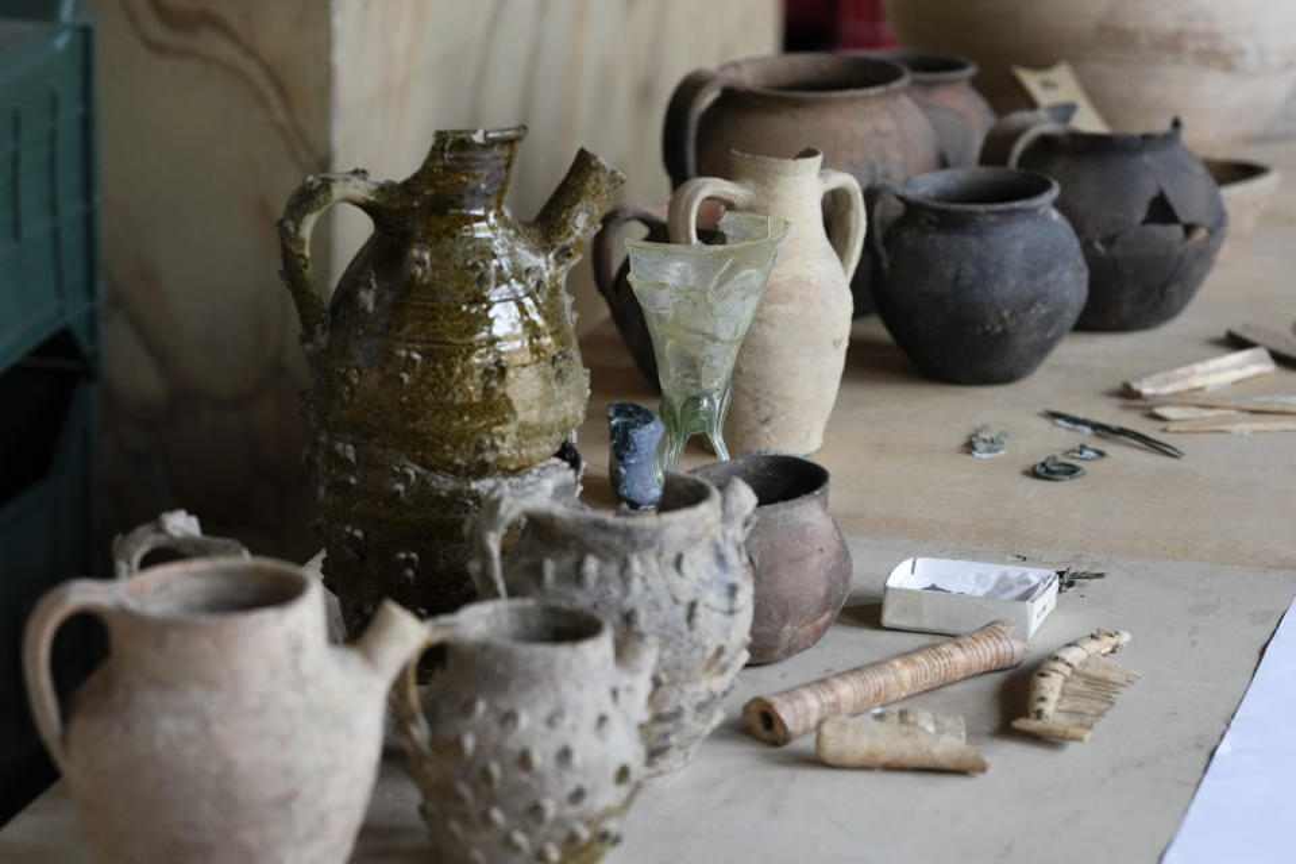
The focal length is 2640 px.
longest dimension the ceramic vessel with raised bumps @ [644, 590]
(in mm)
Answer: ~129 mm.
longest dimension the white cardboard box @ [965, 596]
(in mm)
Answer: ~89 mm.
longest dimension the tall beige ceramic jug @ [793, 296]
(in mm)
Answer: ~174 mm.
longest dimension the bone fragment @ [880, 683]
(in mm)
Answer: ~138 mm.
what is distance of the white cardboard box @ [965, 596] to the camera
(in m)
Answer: ~1.340 m.
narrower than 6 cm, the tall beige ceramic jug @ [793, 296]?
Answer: No.
